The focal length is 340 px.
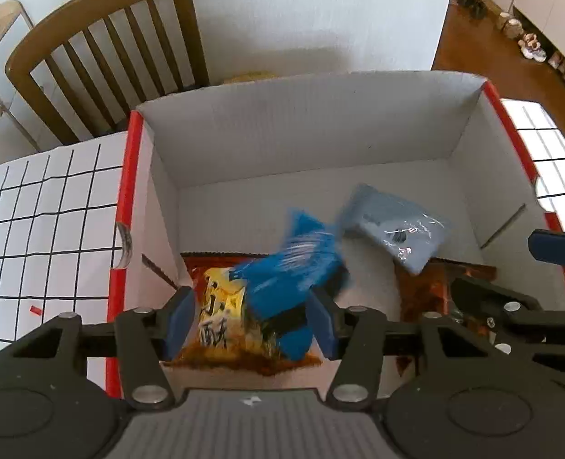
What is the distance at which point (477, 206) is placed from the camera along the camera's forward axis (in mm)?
270

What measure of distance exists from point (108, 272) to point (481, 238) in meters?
0.335

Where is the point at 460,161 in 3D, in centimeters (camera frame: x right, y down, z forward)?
(17.0, -6.2, 29.0)

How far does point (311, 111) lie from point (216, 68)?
0.881 m

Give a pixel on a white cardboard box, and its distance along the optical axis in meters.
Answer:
[299,136], 0.266 meters

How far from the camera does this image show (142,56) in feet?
2.314

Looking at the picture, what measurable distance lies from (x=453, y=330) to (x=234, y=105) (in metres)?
0.204

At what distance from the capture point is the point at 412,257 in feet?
0.759

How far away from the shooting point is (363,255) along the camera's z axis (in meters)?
0.277

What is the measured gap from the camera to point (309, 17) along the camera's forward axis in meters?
0.873

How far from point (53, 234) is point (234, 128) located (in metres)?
0.220

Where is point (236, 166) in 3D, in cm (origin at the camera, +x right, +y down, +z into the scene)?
(-3.9, -5.4, 29.0)

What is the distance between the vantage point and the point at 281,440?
0.164 feet

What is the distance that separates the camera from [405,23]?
921 mm

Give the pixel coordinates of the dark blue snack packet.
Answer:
(295, 268)

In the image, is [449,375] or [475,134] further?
[475,134]

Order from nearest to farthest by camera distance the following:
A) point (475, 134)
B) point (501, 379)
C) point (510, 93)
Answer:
point (501, 379), point (475, 134), point (510, 93)

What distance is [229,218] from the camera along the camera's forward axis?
0.294 m

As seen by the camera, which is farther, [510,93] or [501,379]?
[510,93]
